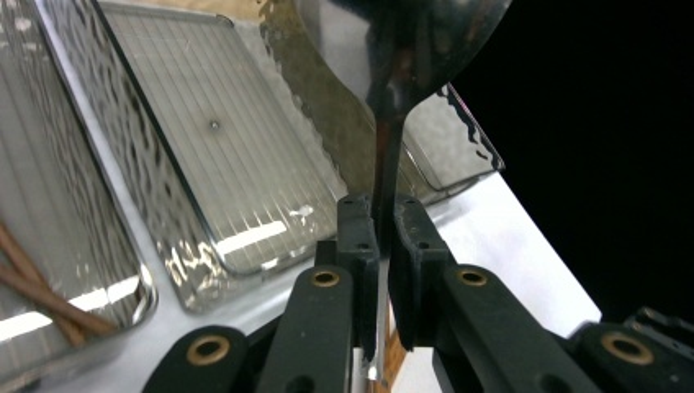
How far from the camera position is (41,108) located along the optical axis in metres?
0.212

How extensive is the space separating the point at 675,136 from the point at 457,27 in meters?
1.071

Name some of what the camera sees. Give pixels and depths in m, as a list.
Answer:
- spoon (400,49): 0.077 m

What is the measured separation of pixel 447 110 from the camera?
41.0 cm

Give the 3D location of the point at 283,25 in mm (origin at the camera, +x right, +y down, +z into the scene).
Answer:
(-60, -163, 337)

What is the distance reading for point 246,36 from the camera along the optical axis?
359 millimetres

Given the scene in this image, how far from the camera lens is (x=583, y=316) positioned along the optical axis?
0.464 meters

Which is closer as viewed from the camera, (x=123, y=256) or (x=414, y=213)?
(x=414, y=213)

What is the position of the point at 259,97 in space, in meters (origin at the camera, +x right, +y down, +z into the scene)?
(-0.080, -0.092, 0.327)

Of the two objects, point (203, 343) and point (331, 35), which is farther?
point (331, 35)

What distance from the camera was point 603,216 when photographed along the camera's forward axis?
3.105 feet

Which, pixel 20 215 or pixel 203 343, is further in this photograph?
pixel 20 215

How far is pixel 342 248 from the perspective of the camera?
0.082m

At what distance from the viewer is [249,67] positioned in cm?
34.0

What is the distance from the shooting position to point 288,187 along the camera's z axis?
29.2 centimetres

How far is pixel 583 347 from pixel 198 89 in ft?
0.999

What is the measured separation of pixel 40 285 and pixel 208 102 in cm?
17.5

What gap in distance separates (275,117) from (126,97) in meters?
0.155
